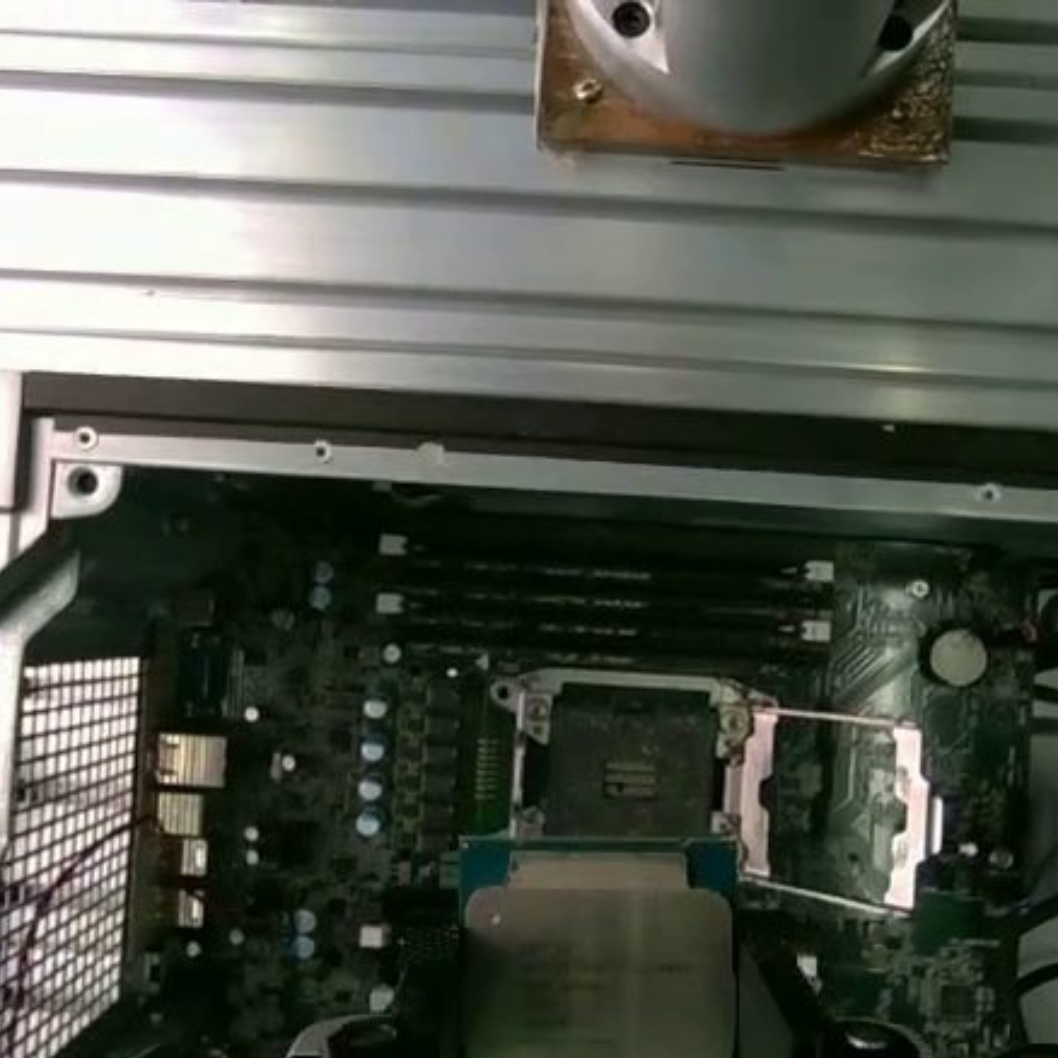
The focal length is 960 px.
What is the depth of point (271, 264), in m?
0.373
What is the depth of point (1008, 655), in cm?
34.2
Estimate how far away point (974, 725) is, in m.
0.341
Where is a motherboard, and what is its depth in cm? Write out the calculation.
Position in the image: (409, 675)
Edge pixels: (158, 764), (1025, 788)
Size in the image = √((1025 − 158)² + (788 − 764)²) = 867 px
True size ≈ 30.1 cm
Distance = focal length × true size ÷ size in the image = 960 × 30.1 ÷ 867 = 33.3 cm
